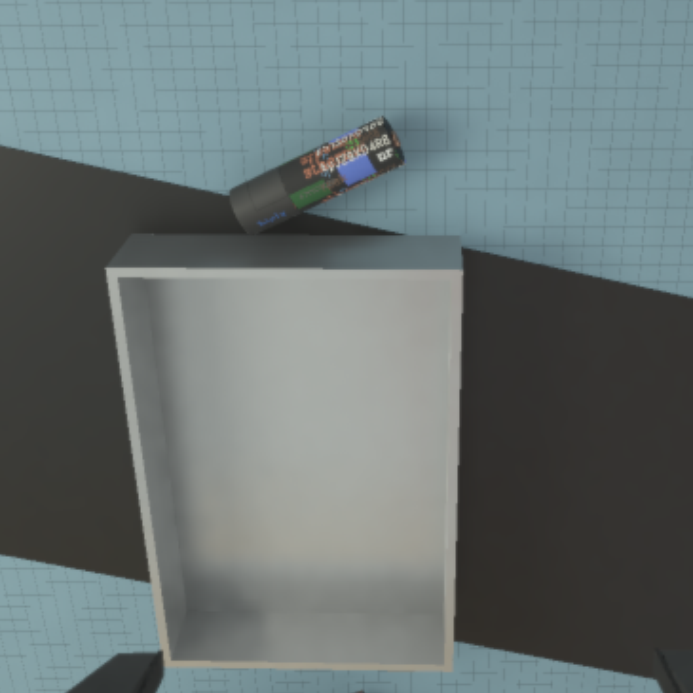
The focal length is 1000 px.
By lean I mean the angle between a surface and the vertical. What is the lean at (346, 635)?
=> About 0 degrees
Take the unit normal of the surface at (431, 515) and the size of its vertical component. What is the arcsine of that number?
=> About 90 degrees
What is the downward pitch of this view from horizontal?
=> About 63 degrees
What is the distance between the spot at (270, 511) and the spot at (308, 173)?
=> About 0.18 m
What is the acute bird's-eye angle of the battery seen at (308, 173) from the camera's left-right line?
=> About 27 degrees
